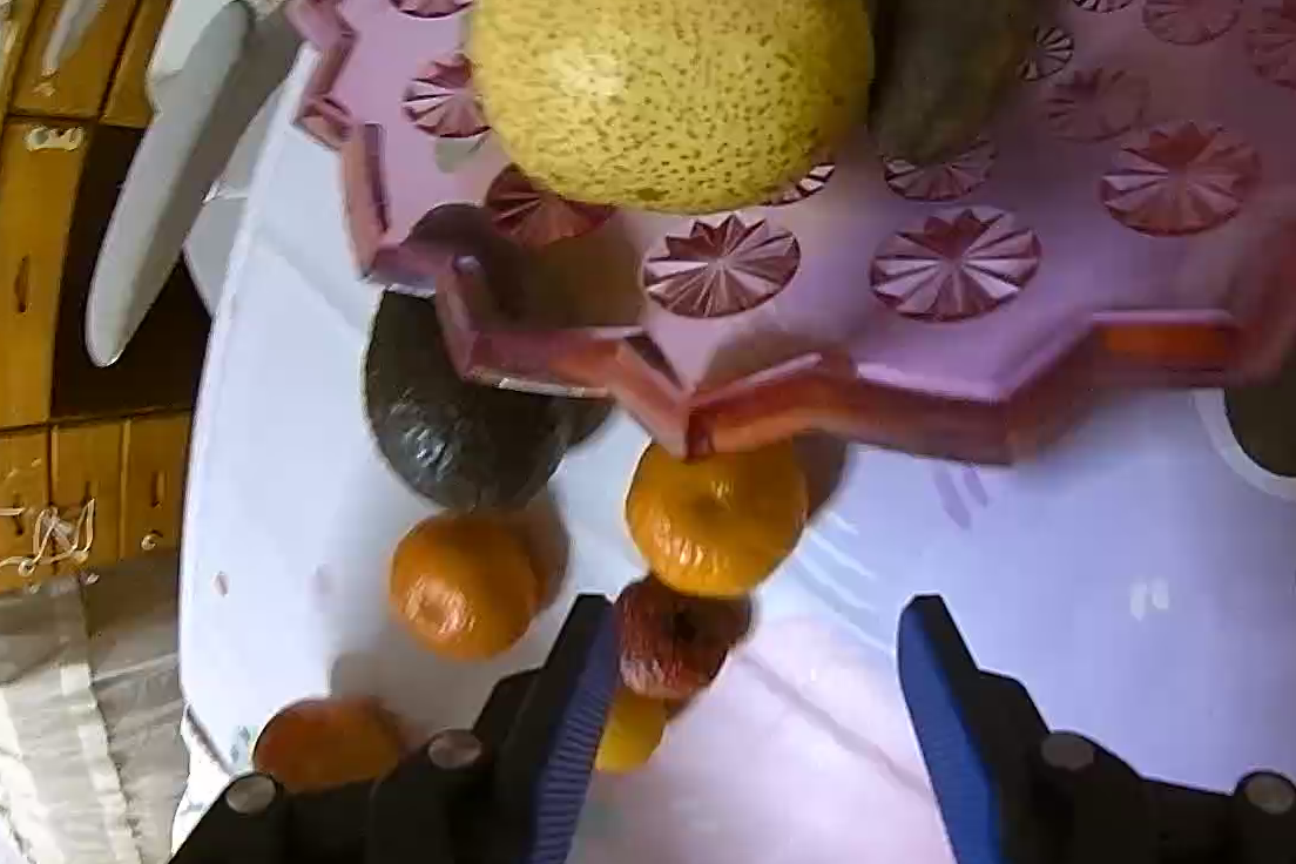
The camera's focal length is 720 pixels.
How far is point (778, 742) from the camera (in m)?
0.187
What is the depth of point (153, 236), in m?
0.285
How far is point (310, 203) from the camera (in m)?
0.239
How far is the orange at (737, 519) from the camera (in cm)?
15.8
